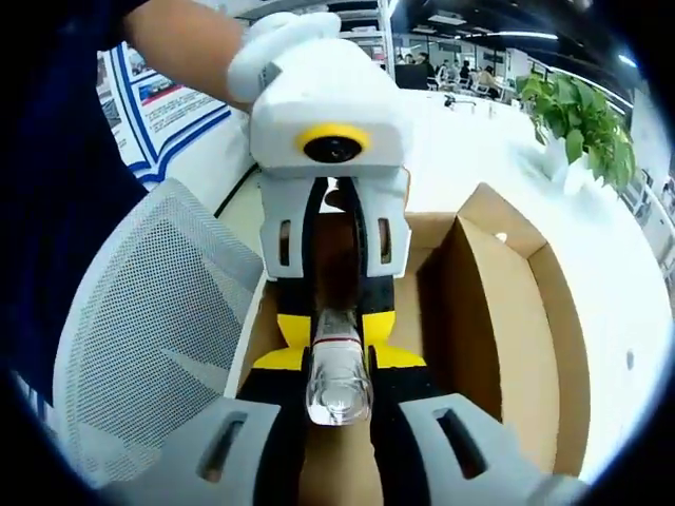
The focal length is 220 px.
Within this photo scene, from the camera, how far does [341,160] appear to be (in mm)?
83

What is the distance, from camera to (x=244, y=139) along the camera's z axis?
1886 millimetres

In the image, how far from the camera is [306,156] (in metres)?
0.083

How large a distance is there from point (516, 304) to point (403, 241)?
0.120 metres

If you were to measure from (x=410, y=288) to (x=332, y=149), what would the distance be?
0.642ft

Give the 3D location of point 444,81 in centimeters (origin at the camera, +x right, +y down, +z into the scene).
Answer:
(269.8, -427.4, 397.1)

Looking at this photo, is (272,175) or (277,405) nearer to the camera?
(277,405)

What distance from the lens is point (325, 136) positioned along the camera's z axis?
68 mm

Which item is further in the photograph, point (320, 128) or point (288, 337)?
point (288, 337)

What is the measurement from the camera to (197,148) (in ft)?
4.333

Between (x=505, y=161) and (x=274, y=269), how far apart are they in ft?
1.933

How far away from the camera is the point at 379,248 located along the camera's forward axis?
125mm

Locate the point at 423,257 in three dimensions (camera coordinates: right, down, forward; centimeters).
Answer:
(8.8, 0.9, 21.9)

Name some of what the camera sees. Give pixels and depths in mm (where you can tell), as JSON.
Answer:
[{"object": "open cardboard shoe box", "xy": [506, 316], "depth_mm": 120}, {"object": "green plant", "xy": [579, 116]}, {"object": "white mesh panel", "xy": [149, 316]}, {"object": "white table", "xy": [622, 285]}]

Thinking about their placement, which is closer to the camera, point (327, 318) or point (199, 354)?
point (327, 318)

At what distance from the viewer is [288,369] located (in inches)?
3.15

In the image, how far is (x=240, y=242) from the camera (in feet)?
0.955

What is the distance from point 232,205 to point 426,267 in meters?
2.008
